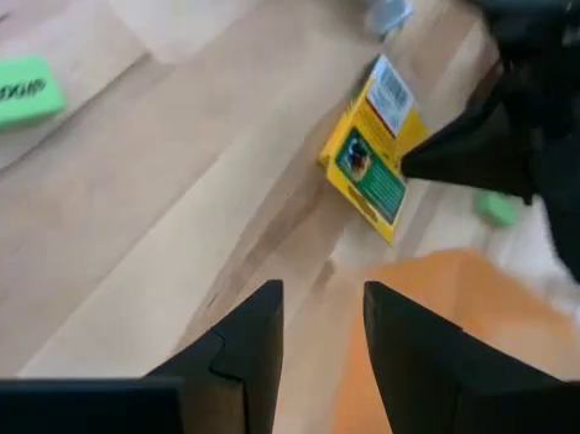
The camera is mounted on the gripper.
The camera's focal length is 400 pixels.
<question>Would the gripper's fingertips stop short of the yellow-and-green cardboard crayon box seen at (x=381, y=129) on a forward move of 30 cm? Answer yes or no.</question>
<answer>no</answer>
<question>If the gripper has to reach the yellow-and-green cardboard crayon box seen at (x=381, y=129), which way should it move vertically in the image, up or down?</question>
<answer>up</answer>
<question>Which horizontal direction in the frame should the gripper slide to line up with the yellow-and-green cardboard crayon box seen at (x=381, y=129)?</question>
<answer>right</answer>
